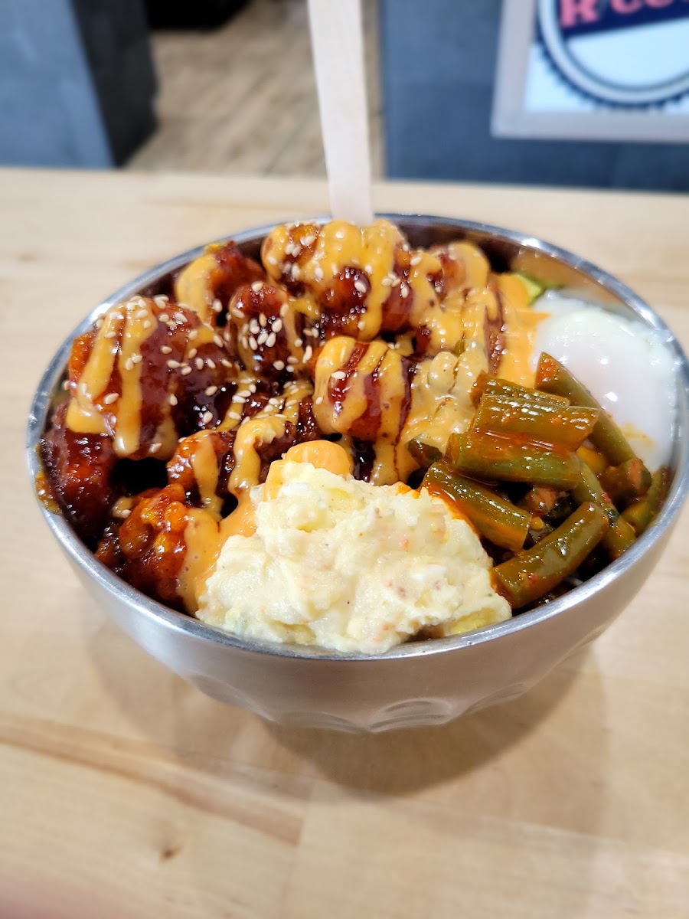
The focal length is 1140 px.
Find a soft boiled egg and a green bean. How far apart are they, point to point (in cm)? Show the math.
Soft boiled egg: at (615, 367), depth: about 30.5 cm
Green bean: at (511, 460), depth: about 26.0 cm
Gap across the image: about 4.2 cm
Depth gap = 30.5 - 26.0 = 4.5 cm
Straight-line distance = sqrt(gap across the image^2 + depth gap^2) = sqrt(4.2^2 + 4.5^2) = 6.2 cm
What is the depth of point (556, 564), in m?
0.254
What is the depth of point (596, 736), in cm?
28.6
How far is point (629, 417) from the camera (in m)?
0.300
